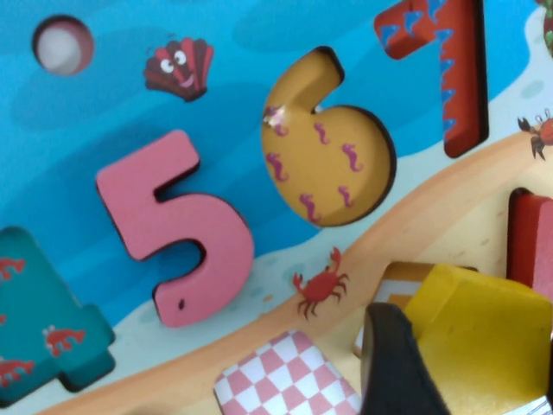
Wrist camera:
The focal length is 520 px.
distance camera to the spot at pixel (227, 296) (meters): 0.11
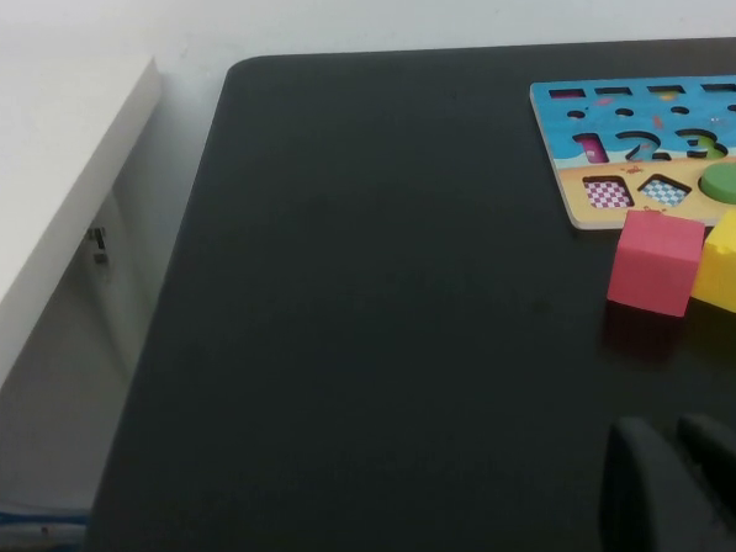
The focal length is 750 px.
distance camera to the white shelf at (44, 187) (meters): 0.48
